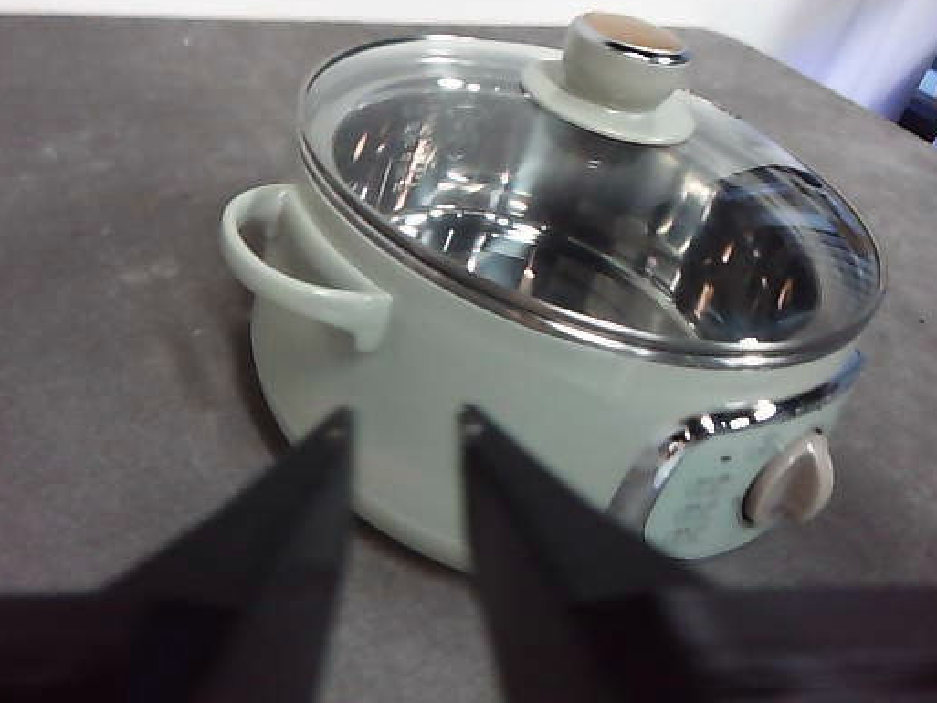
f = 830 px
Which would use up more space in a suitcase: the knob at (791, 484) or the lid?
the lid
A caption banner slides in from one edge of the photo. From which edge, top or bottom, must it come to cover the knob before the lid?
bottom
